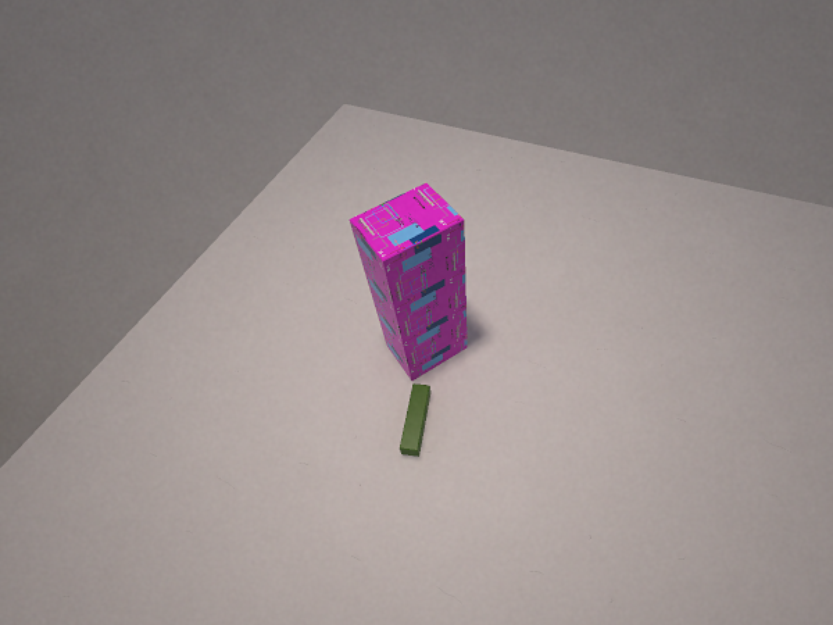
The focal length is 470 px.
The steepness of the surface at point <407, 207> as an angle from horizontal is 0°.
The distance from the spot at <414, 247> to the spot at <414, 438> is 18.8 centimeters.
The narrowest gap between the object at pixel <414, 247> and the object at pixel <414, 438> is 1.1 centimeters.
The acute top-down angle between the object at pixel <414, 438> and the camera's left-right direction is 79°.
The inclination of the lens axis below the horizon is 54°.
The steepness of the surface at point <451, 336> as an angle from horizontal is 90°.
